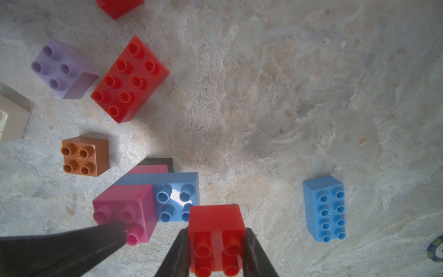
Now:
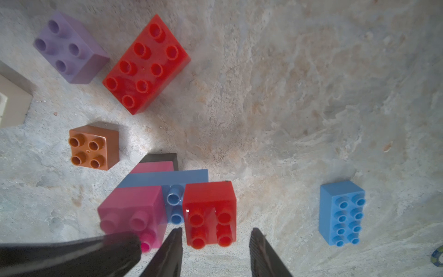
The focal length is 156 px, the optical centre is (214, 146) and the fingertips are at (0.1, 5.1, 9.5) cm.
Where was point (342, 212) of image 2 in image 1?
[324, 206]
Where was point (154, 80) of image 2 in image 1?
[135, 91]
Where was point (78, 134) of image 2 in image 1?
[70, 143]
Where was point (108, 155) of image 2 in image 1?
[97, 162]
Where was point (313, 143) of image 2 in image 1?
[290, 141]
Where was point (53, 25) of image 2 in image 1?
[48, 50]
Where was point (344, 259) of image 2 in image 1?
[338, 258]
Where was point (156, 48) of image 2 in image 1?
[135, 63]
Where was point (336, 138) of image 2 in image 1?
[311, 135]
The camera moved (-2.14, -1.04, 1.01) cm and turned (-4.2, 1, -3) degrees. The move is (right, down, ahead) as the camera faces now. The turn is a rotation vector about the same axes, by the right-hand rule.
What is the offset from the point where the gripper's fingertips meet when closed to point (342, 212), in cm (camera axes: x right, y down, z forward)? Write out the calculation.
In image 1: (324, 206)
Lens distortion: small
With the camera's turn undone = (324, 206) rotated by (4.2, -1, 3) degrees = (314, 198)
Shift in x = 314 − 342 = -28 px
Pixels from centre = 314 − 214 = 100 px
Depth = (focal length × move right − pixels from centre × move ahead) / shift = (156 × (-2.14) − 100 × 1.01) / (-28) = (-333.84 − 101) / (-28) = -434.84 / (-28) = 15.5 cm
Right of the camera ≈ 12.7 cm
Down from the camera ≈ 6.1 cm
Offset = (right, down, depth) − fingertips = (12.7, 6.1, 15.5) − (0.1, 5.1, 9.5) = (12.6, 1.0, 6.0) cm
Between the fingers? no
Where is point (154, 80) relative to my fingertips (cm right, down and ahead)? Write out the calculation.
In image 1: (135, 91)
Lens distortion: small
With the camera's turn undone = (135, 91) rotated by (4.2, -1, 3) degrees = (132, 73)
Shift in x = 132 − 154 = -22 px
Pixels from centre = 132 − 214 = -82 px
Depth = (focal length × move right − pixels from centre × move ahead) / shift = (156 × (-2.14) − (-82) × 1.01) / (-22) = (-333.84 − (-82.82)) / (-22) = -251.02 / (-22) = 11.4 cm
Right of the camera ≈ -4.4 cm
Down from the camera ≈ -4.5 cm
Offset = (right, down, depth) − fingertips = (-4.4, -4.5, 11.4) − (0.1, 5.1, 9.5) = (-4.5, -9.6, 1.9) cm
Between the fingers? no
